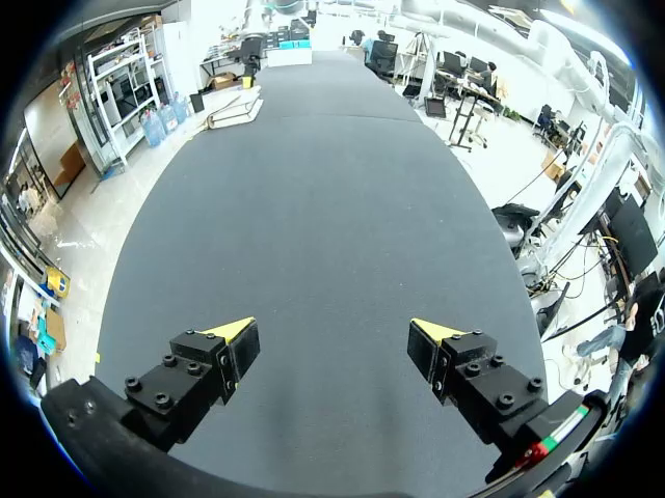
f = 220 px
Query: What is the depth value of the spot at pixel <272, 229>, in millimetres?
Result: 299 millimetres
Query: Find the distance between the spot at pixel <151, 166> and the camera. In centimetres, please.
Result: 186.8 centimetres
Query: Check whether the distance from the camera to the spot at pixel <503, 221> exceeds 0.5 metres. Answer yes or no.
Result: yes
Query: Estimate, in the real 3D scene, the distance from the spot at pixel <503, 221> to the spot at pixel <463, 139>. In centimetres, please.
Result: 178.6 centimetres
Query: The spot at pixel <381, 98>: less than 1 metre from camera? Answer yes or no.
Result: yes
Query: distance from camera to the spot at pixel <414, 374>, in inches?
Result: 7.7 inches
